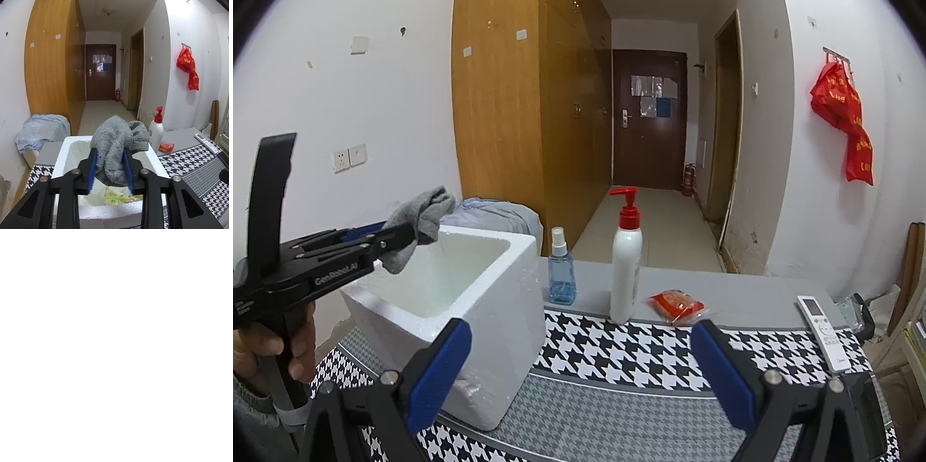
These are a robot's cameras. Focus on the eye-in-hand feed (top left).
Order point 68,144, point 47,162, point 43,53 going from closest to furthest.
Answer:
1. point 68,144
2. point 47,162
3. point 43,53

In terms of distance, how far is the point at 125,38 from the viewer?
8.877ft

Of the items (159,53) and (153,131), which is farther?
(159,53)

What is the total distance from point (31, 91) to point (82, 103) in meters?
1.711

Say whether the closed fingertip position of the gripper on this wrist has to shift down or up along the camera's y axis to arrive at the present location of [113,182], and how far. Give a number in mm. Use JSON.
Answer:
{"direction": "down", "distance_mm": 23}

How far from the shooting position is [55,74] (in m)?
1.061

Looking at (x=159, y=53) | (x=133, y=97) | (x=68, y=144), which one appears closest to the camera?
(x=68, y=144)

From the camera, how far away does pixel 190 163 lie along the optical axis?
1.075ft

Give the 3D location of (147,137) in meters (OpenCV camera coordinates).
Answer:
(0.042, 0.028, 0.127)

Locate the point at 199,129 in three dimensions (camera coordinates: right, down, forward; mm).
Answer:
(1708, 256, 1660)

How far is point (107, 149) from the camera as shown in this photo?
0.109m

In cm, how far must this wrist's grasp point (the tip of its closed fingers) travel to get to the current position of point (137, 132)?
4.1

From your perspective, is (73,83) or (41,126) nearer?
(41,126)

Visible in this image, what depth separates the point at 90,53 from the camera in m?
3.144

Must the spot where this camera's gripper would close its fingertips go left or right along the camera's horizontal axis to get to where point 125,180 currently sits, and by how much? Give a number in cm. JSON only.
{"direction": "right", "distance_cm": 1.7}

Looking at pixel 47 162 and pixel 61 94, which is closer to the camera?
pixel 47 162

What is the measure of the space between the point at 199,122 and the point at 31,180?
93.52 inches

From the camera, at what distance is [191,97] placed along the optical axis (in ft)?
4.482

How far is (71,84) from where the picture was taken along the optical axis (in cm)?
138.4

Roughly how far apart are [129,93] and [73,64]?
1.658 metres

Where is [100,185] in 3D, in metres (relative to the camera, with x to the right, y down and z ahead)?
(-0.034, 0.176, 0.226)

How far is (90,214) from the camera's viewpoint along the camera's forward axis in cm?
7.8

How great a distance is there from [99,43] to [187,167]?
386.1 centimetres

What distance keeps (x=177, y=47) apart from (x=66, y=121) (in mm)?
1734

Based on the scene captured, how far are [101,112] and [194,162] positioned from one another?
255.2cm

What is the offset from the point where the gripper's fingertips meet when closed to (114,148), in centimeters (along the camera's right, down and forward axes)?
(0.6, -1.0, -2.3)

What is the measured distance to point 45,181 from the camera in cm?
5.5
